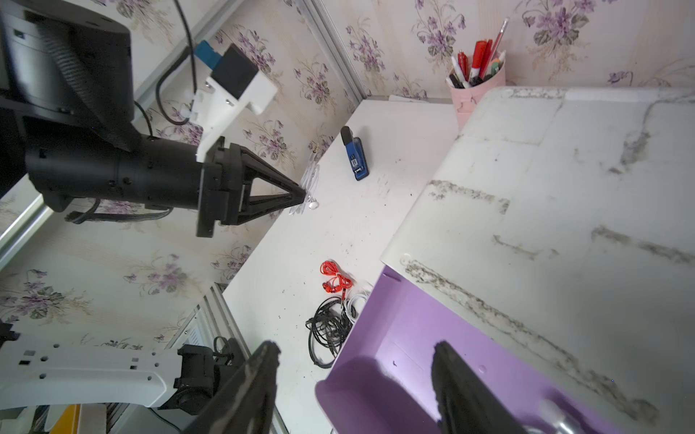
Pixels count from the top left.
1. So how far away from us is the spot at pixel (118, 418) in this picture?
It's roughly 64.9 cm from the lens.
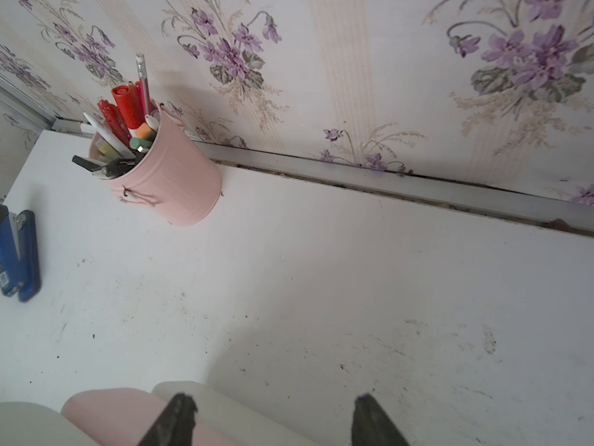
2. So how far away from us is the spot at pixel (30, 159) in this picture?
It's roughly 55.6 cm from the lens.
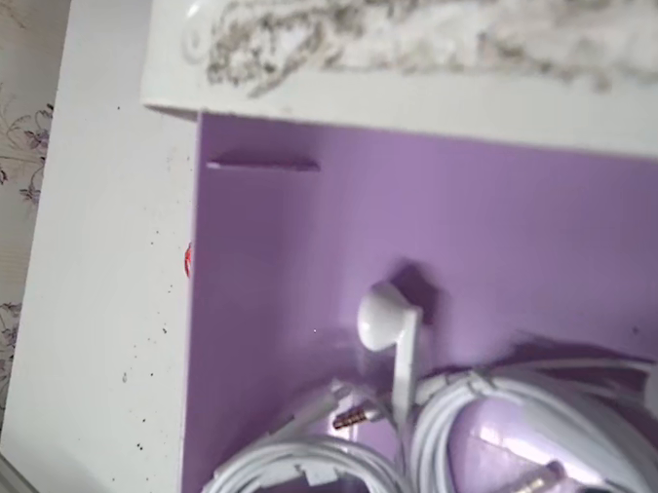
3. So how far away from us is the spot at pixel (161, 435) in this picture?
It's roughly 46.6 cm from the lens.
